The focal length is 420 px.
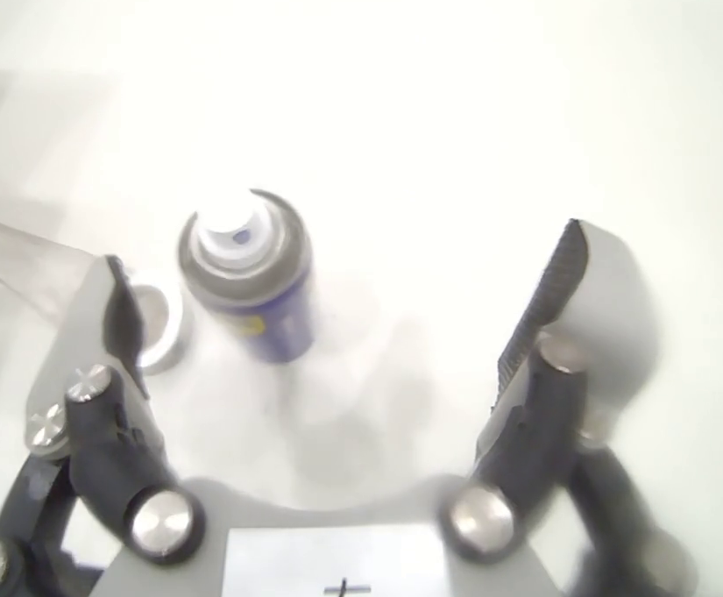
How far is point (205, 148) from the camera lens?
25.7 cm

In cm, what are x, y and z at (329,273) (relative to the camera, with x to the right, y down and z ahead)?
(-1.9, -1.3, 23.4)

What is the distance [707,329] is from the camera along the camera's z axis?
9.34 inches

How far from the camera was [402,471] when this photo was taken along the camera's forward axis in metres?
0.205

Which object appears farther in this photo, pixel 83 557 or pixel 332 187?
pixel 332 187

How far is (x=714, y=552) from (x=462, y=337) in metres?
0.146

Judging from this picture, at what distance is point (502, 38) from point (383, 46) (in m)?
0.095

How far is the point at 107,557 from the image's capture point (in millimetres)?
185

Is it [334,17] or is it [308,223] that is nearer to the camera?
[308,223]

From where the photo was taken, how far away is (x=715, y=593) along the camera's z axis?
19.7 cm

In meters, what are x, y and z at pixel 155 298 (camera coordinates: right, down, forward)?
(-0.108, 0.001, 0.214)

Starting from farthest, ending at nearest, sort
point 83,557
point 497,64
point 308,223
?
point 497,64 → point 308,223 → point 83,557

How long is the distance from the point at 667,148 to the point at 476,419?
0.750 ft

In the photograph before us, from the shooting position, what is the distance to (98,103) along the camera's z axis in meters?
0.264

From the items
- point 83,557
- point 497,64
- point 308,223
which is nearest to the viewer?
point 83,557

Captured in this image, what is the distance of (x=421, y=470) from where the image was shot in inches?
8.09

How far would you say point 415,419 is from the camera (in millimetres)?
213

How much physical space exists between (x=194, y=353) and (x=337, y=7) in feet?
0.934

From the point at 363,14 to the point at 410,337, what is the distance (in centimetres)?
25.9

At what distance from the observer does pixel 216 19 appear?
0.973 ft

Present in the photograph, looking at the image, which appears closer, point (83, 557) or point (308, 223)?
point (83, 557)

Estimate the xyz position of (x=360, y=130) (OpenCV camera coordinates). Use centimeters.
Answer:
(-0.1, -11.0, 26.8)

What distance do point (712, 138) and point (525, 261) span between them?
0.596 feet
